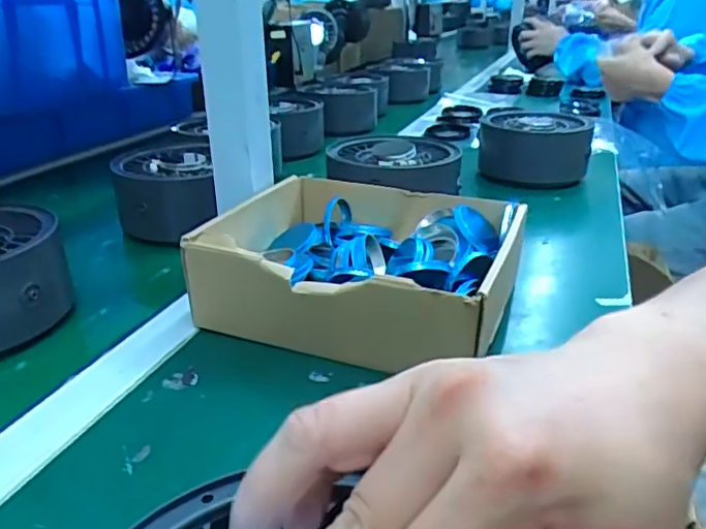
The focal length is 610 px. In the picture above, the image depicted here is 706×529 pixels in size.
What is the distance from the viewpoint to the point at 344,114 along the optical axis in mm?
1020

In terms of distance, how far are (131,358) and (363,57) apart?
1668 millimetres

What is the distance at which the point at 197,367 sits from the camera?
15.66 inches

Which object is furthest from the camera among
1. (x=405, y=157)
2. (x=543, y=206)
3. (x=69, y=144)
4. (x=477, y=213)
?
(x=69, y=144)

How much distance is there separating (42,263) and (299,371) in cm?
19.8

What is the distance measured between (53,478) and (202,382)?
0.335 feet

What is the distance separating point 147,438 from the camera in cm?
33.5

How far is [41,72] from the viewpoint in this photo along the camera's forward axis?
80.1cm

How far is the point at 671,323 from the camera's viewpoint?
210 mm

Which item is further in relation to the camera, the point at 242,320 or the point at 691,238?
the point at 691,238

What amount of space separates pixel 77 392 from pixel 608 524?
0.320m

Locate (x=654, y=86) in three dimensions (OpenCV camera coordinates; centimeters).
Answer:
(52.7, -31.1, 105.9)

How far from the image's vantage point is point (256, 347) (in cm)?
42.4

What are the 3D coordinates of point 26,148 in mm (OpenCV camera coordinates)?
(-438, -156, 814)

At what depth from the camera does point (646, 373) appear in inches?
7.40

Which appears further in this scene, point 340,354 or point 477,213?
point 477,213

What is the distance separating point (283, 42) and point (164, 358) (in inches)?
45.71

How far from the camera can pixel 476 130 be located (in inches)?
40.18

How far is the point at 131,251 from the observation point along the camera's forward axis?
23.20 inches

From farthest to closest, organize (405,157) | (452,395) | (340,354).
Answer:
(405,157) → (340,354) → (452,395)

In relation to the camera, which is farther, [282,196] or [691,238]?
[691,238]

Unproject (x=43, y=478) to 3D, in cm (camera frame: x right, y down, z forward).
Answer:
(-15.6, 10.8, 30.6)

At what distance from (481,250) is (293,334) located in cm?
16.3
